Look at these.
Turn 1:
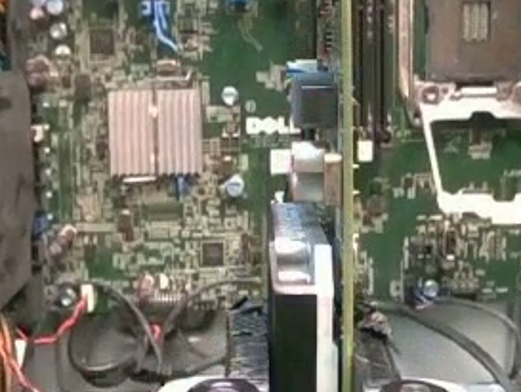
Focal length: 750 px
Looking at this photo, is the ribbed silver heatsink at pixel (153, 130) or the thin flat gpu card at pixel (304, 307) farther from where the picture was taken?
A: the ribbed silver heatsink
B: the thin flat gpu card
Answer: A: the ribbed silver heatsink
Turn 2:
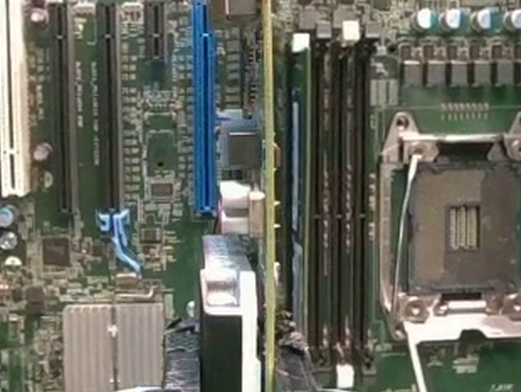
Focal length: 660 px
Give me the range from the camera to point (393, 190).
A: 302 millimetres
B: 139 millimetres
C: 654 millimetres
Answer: A: 302 millimetres
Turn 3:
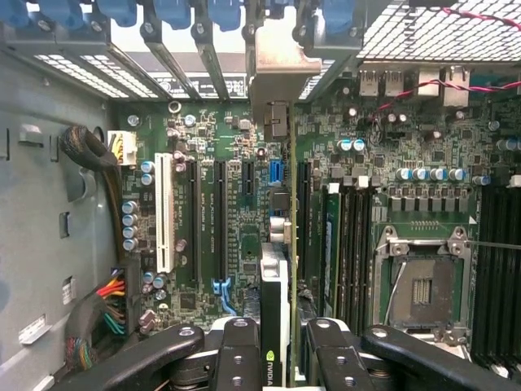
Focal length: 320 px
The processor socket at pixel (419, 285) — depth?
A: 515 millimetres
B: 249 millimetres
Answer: B: 249 millimetres
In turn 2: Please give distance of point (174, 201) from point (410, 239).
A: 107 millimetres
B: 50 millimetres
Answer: A: 107 millimetres
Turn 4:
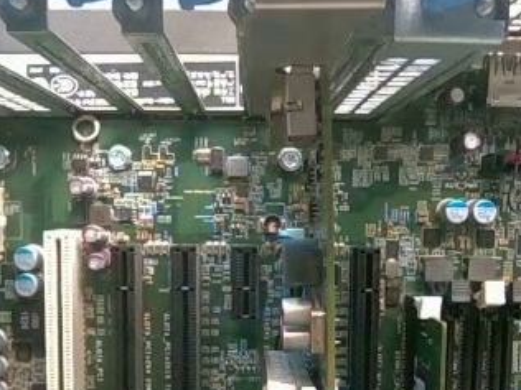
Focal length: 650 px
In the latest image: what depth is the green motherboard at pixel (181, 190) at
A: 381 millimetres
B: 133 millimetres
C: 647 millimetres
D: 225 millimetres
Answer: D: 225 millimetres
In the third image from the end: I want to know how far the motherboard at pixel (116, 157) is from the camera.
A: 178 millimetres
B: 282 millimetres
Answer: B: 282 millimetres
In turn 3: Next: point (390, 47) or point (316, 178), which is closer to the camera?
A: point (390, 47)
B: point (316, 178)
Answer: A: point (390, 47)
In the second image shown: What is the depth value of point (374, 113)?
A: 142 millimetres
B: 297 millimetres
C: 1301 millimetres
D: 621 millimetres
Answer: B: 297 millimetres
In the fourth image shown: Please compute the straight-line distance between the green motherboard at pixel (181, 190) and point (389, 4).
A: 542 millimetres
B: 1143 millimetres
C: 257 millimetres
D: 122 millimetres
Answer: D: 122 millimetres
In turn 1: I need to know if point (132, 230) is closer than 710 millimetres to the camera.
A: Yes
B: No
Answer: A: Yes
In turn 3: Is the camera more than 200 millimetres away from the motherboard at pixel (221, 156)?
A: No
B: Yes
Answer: B: Yes
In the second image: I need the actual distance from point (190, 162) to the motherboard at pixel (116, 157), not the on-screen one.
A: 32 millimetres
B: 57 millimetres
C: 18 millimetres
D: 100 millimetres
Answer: A: 32 millimetres
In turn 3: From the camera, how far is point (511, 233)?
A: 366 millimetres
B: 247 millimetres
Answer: B: 247 millimetres
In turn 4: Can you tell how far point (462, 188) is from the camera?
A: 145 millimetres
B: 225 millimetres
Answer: B: 225 millimetres
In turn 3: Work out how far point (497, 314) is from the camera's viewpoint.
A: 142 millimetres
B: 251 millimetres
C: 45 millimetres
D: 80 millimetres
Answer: B: 251 millimetres
